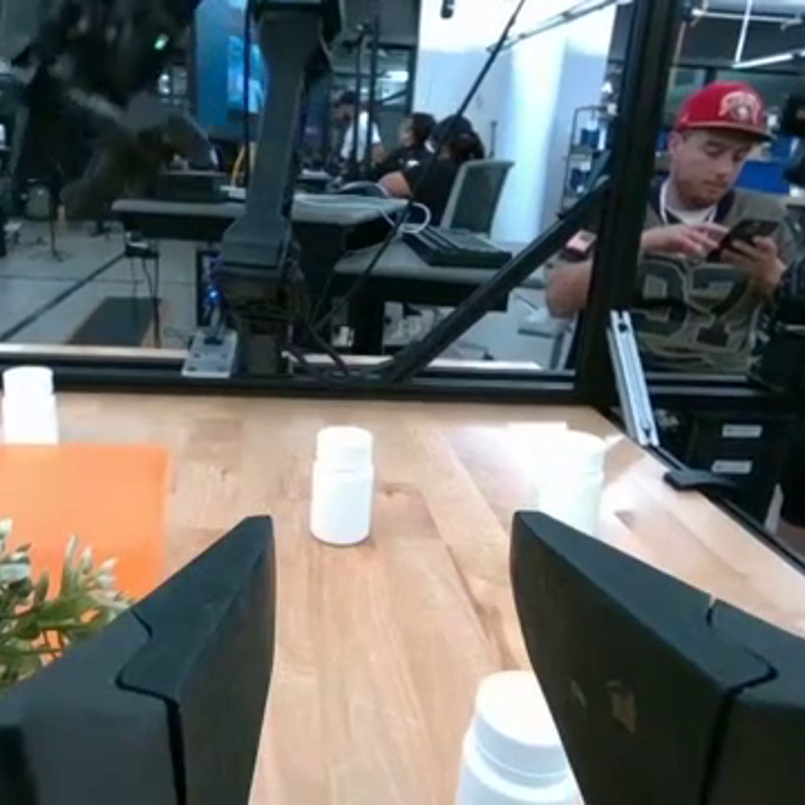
(1) Taking x as the pixel column, increasing rightward, which object would argmin over x return: the white cap at (343, 443) or the round cap at (517, 734)?
Solution: the white cap
(2) If the white cap at (343, 443) is handed over to where the round cap at (517, 734) sits, which way does it travel in the image, left or right?
Solution: right
(3) Which would a lidar pulse from the camera bounce back from sooner: the round cap at (517, 734) or the white cap at (343, 443)?
Solution: the round cap
(4) Leaving out the nearer of the white cap at (343, 443) and the round cap at (517, 734) to the camera, is the round cap at (517, 734) the one left?
Solution: no
(5) For a loop over y counting down from height-1 in top-left-origin pixel coordinates, which is reached first, the round cap at (517, 734) or the white cap at (343, 443)?
Solution: the round cap
